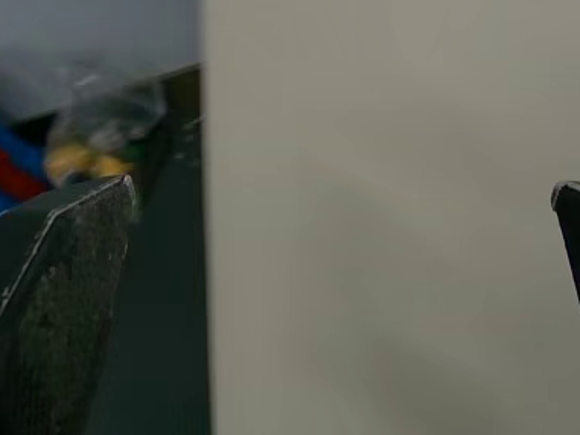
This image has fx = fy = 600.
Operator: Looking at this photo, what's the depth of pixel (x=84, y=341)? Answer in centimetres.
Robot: 7.8 centimetres
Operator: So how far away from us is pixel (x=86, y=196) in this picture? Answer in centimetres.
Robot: 8.4 centimetres
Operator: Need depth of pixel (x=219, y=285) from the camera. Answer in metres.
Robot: 0.185 metres
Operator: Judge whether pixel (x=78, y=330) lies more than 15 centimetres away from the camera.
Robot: nope
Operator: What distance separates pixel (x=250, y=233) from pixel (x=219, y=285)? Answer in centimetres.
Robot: 1.9 centimetres
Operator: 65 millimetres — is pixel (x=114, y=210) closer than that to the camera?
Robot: nope
